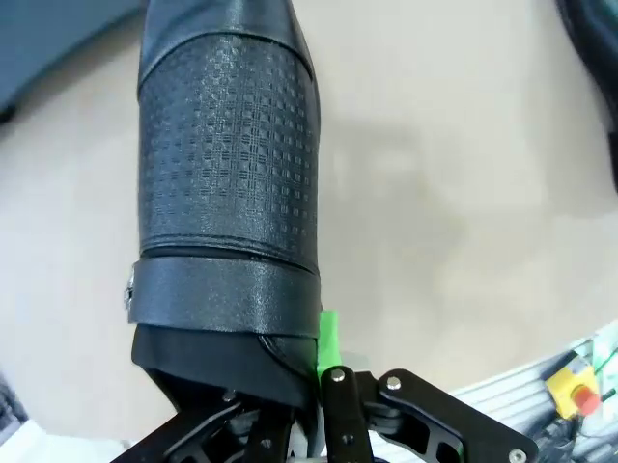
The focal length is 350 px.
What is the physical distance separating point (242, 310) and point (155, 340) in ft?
0.089

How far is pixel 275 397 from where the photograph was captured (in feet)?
0.307

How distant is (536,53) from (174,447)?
363 mm

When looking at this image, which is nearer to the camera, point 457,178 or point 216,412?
point 216,412

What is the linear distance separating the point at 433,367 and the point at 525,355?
103mm

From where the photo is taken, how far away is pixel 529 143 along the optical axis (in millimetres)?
256

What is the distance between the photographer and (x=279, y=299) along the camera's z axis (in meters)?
0.098

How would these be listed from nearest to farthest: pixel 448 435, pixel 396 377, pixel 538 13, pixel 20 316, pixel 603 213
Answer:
pixel 448 435, pixel 396 377, pixel 538 13, pixel 603 213, pixel 20 316

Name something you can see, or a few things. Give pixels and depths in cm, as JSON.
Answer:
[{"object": "black shoe", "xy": [227, 193], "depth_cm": 9.5}]

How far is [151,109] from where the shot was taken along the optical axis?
101 mm

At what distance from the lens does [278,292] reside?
98 millimetres

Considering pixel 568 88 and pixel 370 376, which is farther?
pixel 568 88

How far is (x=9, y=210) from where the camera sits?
0.296 m

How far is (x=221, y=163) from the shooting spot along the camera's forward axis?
0.313 feet

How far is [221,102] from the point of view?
0.315ft

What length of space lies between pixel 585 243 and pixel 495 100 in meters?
0.168

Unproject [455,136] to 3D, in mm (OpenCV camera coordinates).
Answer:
(116, -82, 259)

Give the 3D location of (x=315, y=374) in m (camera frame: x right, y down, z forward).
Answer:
(0.001, 0.046, 0.112)
